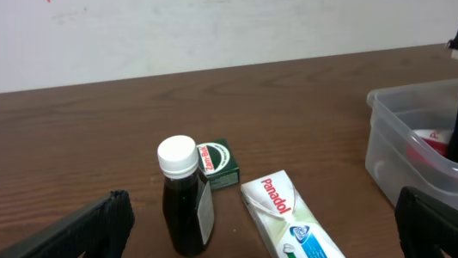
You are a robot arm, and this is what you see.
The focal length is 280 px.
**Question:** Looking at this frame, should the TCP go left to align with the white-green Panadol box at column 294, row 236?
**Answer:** nope

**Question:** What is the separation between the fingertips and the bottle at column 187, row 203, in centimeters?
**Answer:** approximately 14.2 centimeters

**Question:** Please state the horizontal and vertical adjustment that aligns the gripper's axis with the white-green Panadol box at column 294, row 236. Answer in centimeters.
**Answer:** 3.1 centimeters to the right, 13.0 centimeters down

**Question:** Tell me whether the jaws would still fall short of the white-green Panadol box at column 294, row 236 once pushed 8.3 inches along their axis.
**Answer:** nope

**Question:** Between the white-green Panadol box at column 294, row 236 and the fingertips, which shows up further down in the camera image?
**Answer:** the white-green Panadol box at column 294, row 236

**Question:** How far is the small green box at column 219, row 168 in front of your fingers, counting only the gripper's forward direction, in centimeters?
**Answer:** approximately 17.9 centimeters

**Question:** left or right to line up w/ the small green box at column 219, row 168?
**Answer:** left

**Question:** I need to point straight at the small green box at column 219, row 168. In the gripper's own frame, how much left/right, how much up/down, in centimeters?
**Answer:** 4.2 centimeters to the left, 13.0 centimeters down

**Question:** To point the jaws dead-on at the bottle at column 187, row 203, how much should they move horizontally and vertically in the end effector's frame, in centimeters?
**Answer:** 5.4 centimeters to the left, 9.4 centimeters down

